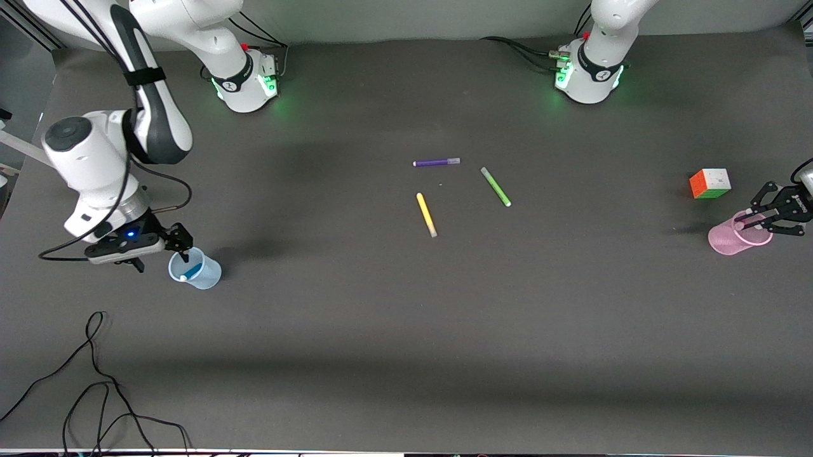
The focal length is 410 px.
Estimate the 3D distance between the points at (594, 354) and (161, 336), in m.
1.06
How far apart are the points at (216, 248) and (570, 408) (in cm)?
97.0
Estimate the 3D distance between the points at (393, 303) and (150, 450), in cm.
64.7
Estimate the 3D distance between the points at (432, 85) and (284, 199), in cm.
56.3
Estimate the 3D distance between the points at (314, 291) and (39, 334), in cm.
71.4
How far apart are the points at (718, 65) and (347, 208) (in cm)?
120.3
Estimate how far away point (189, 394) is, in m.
0.99
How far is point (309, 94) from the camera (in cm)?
128.5
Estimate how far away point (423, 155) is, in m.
1.19
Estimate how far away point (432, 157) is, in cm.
118.8
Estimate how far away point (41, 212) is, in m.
1.18
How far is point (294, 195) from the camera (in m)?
1.16
